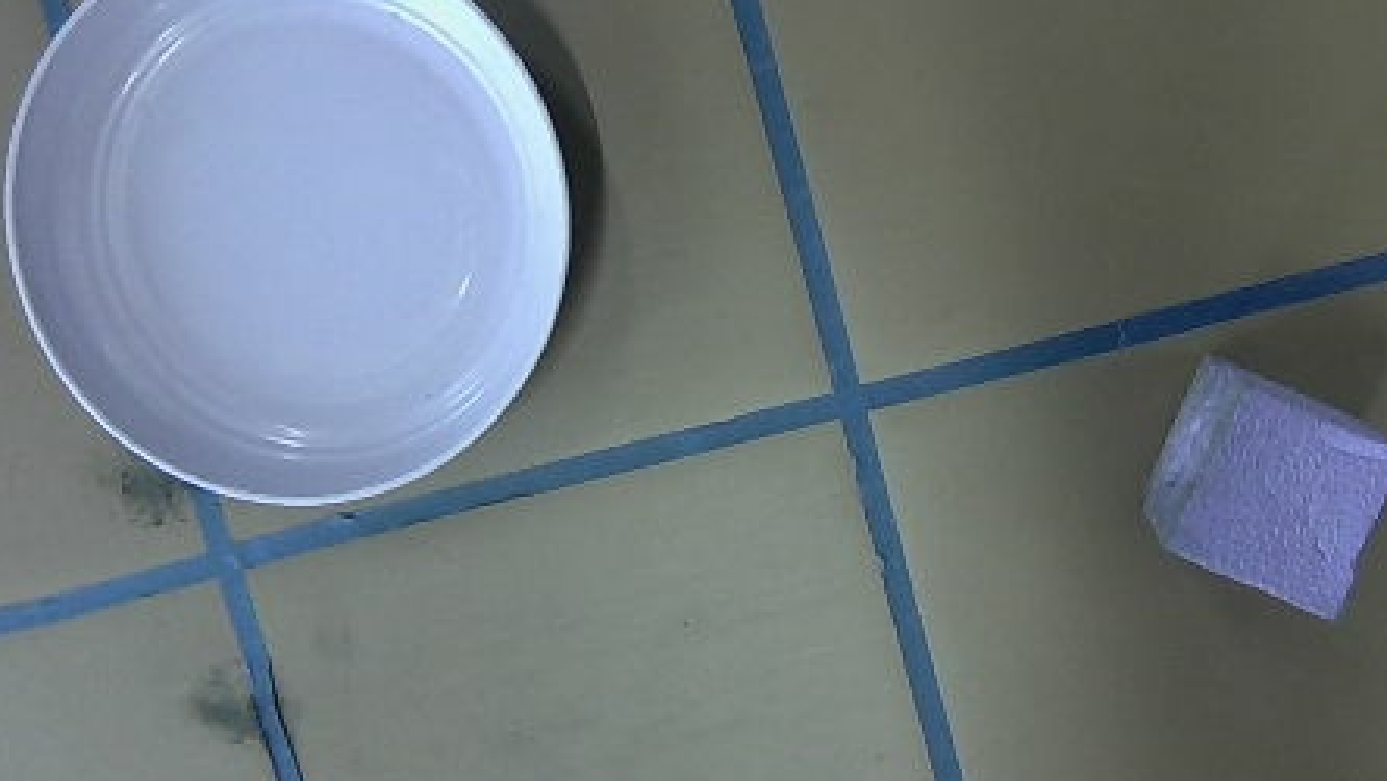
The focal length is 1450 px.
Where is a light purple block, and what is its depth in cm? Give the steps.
Pixel: (1269, 488)
Edge pixels: (1232, 575), (1308, 401)
Apparent size = √((1308 − 1232)² + (575 − 401)²) = 190 px
Real size ≈ 5.9 cm
Depth = focal length × real size / apparent size = 1450 × 5.9 / 190 = 45.0 cm
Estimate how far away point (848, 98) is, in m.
0.50
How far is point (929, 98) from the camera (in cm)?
50.0
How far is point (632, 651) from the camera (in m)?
0.53
